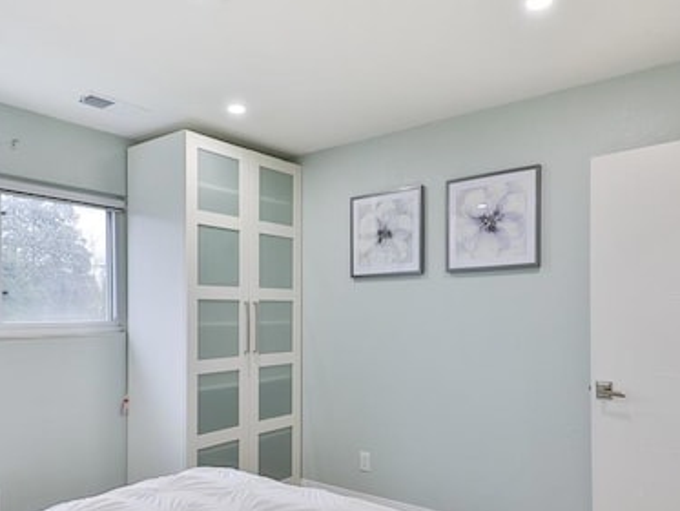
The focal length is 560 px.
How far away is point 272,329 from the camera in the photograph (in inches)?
153

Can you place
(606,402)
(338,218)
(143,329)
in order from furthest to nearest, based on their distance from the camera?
(338,218)
(143,329)
(606,402)

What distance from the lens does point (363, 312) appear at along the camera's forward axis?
12.6ft

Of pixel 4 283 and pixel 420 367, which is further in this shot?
pixel 420 367

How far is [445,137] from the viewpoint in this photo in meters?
3.61

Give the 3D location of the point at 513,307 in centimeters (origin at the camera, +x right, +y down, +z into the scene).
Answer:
(95, 31, 330)

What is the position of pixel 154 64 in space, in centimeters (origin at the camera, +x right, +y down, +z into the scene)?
(-89, -90, 262)

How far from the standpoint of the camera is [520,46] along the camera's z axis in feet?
8.84

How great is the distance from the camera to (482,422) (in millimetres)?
3331

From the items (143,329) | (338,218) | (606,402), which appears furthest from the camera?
(338,218)

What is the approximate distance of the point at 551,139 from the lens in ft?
10.7

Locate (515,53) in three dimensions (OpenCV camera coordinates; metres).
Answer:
(0.77, -0.90, 2.76)

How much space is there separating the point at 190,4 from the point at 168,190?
1426 mm

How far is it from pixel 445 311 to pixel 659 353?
1.11 meters

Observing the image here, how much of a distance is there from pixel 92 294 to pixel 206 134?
1.28 meters

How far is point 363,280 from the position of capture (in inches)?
152

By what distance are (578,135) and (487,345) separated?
122 cm

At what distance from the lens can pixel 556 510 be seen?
10.1 ft

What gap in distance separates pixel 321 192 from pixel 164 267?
133cm

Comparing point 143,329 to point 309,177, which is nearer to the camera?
point 143,329

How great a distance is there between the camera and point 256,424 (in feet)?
12.0

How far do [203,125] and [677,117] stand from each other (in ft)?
8.17
